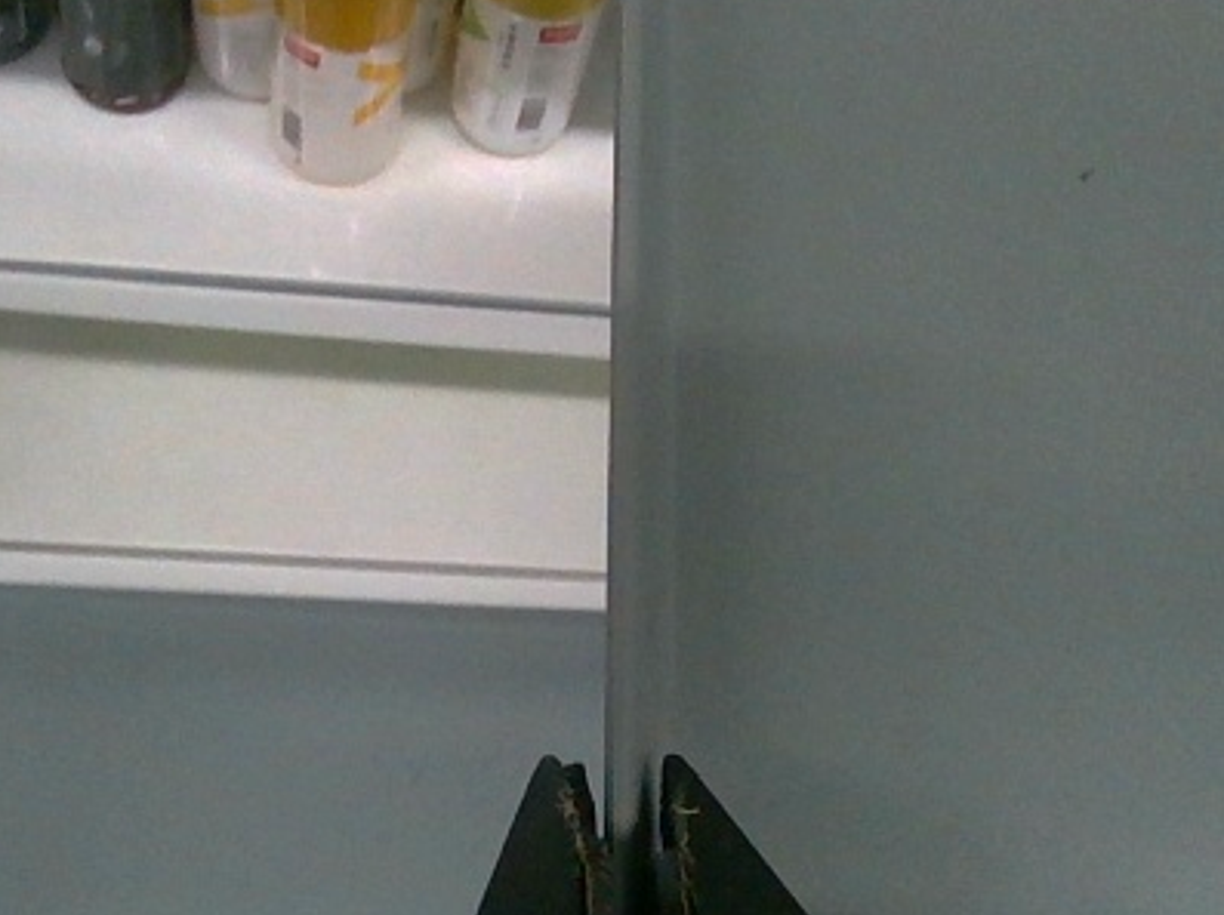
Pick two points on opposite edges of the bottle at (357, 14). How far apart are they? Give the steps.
True size ≈ 5.9 cm
Opposite edges: (280, 13), (412, 15)
Apparent size = √((412 - 280)² + (15 - 13)²) = 132 px
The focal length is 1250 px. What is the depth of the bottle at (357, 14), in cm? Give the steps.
Distance = focal length · true size / apparent size = 1250 · 5.9 / 132 = 55.9 cm
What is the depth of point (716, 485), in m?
0.12
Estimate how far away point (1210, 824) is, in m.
0.11
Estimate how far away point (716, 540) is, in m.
0.12
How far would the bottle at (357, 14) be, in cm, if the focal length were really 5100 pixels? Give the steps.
Distance = focal length · true size / apparent size = 5100 · 5.9 / 132 = 228.0 cm
